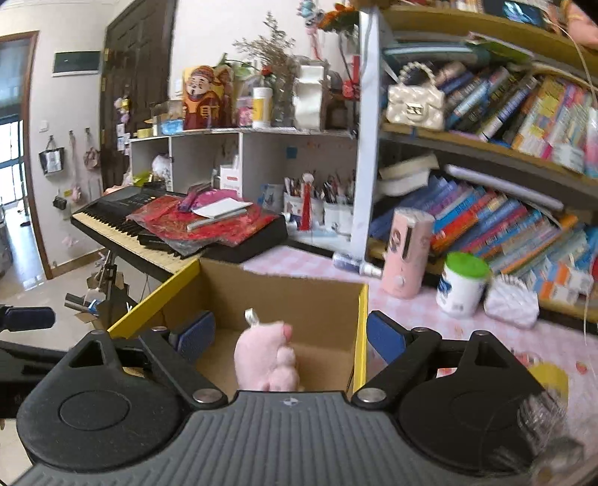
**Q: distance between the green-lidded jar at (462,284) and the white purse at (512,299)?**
125mm

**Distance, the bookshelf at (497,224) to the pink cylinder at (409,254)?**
259mm

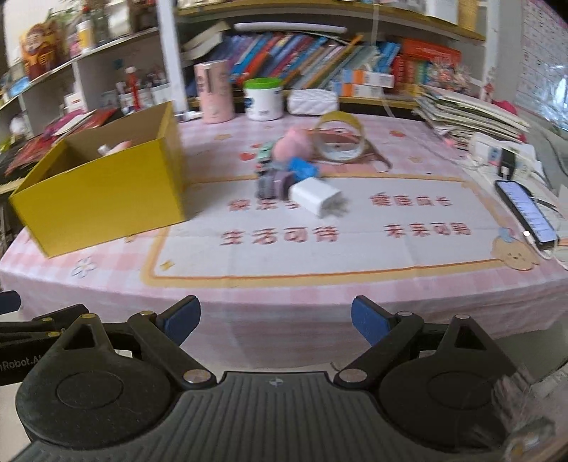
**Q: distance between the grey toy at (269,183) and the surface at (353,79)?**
513mm

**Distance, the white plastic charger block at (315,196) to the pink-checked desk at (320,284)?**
113mm

